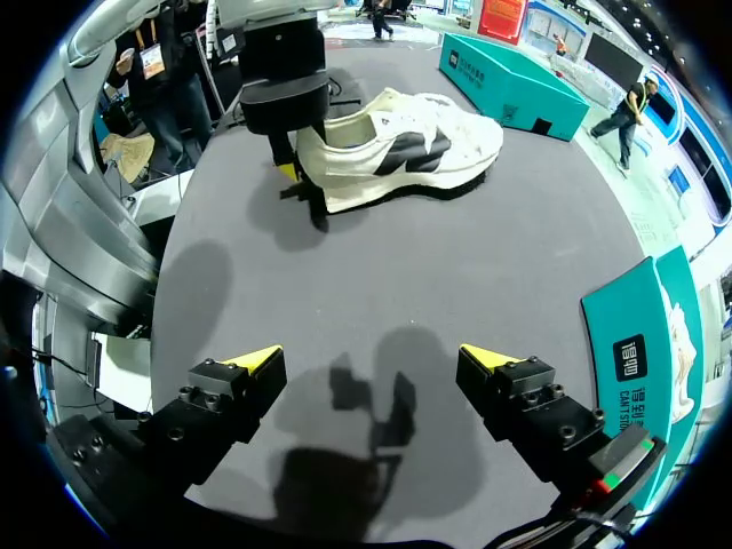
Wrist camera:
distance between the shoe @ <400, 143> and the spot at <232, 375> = 0.268 metres
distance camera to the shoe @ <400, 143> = 0.252 metres
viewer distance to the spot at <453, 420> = 0.200 metres
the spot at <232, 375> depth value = 0.063 metres
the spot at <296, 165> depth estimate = 0.271 metres
